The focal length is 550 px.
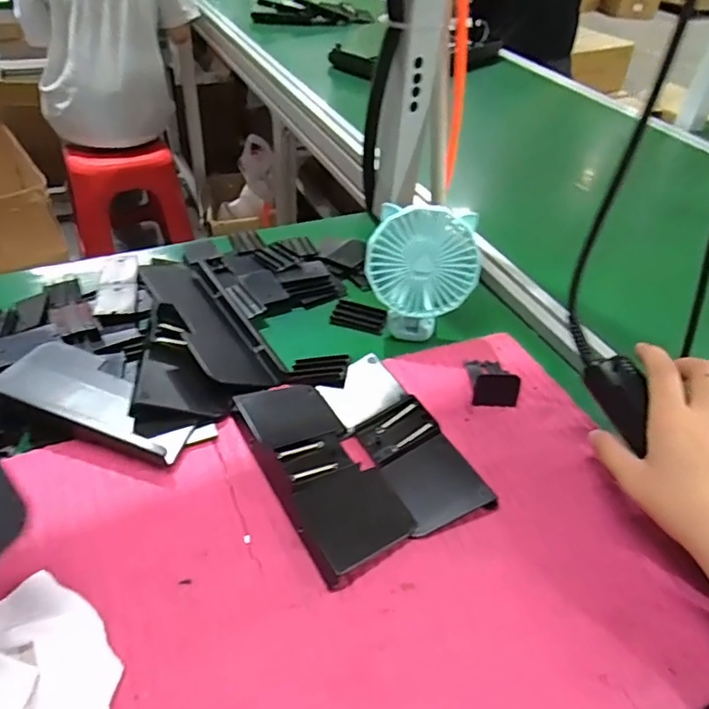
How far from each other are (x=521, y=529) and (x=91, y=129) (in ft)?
5.09

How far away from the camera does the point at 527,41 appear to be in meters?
1.81

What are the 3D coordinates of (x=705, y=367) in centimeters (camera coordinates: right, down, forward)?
(24.2, 0.9, 37.9)

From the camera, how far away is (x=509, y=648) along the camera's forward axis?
0.33 m

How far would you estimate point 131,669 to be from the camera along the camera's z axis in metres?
0.30

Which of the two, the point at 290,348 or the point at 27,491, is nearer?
the point at 27,491

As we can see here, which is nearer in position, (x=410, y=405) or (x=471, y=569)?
(x=471, y=569)

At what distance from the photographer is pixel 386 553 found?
367 millimetres

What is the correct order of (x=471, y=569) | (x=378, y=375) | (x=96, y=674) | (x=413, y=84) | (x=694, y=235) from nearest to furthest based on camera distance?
(x=96, y=674) → (x=471, y=569) → (x=378, y=375) → (x=413, y=84) → (x=694, y=235)

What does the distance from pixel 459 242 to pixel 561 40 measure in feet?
5.51

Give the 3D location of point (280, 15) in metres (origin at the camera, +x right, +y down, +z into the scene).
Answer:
(-0.196, -0.899, 1.458)

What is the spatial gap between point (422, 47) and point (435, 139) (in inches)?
3.99

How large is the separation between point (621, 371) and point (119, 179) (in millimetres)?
1583

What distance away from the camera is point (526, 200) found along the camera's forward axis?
73.62 inches

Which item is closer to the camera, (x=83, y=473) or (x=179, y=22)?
(x=83, y=473)

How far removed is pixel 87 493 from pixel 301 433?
15.6 centimetres

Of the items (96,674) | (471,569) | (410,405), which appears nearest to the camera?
(96,674)

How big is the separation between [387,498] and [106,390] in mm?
237

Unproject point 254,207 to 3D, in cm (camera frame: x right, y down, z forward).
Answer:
(-31.9, -47.0, 175.3)

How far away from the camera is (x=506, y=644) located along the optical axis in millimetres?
332

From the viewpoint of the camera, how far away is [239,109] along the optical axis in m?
2.47

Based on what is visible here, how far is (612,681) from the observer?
318 millimetres

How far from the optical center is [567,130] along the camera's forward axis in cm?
158.8
